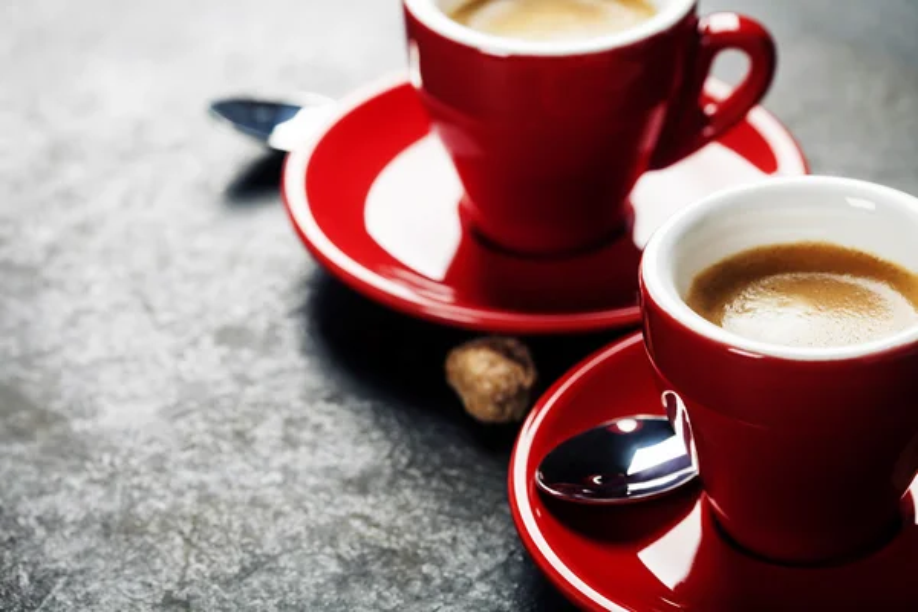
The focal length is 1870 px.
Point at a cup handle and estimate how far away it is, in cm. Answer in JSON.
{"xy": [722, 110], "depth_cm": 43.2}
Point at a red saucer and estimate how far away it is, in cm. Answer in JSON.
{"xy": [426, 240], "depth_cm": 43.4}
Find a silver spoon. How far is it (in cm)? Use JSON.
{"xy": [617, 464], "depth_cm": 35.9}
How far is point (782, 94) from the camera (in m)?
0.49
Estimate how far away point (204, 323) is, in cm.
42.7
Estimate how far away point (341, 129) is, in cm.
46.5
